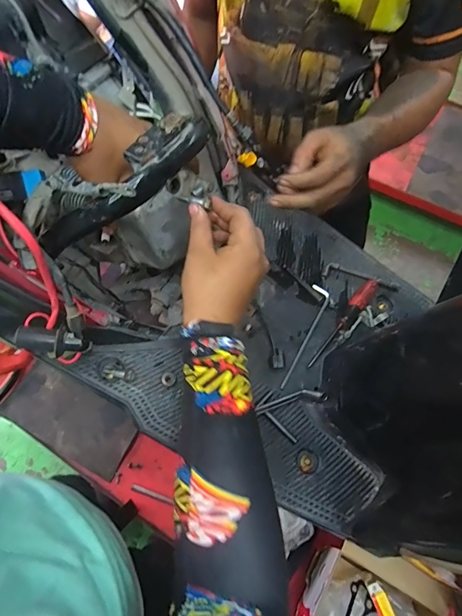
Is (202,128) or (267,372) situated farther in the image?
(267,372)

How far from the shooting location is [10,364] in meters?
0.40

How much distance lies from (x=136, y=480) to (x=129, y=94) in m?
0.64

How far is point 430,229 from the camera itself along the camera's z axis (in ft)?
5.71

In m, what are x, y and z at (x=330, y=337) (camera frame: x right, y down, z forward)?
(0.140, 0.041, 0.522)

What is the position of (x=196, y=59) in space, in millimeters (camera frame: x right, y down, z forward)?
(-42, -300, 451)

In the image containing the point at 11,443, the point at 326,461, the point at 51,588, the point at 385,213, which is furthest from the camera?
the point at 385,213

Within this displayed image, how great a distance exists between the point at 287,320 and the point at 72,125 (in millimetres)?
348

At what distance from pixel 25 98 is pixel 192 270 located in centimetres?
18.6

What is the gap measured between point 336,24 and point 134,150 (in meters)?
0.41

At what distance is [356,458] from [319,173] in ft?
1.13

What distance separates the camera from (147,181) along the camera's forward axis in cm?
34.0

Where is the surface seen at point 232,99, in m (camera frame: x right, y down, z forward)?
(0.003, -0.365, 0.653)

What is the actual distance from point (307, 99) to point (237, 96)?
12.5 cm

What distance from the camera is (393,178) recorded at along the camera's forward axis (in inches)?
68.10

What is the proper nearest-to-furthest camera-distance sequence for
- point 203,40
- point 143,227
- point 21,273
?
point 21,273 → point 143,227 → point 203,40

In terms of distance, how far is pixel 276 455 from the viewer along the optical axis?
0.46 meters

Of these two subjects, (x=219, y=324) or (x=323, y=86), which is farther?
(x=323, y=86)

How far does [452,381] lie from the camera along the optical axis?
300 millimetres

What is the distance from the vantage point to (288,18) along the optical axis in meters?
0.54

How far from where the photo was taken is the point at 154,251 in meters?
0.44

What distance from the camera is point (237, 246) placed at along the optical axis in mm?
354

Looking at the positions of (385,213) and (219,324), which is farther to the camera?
(385,213)
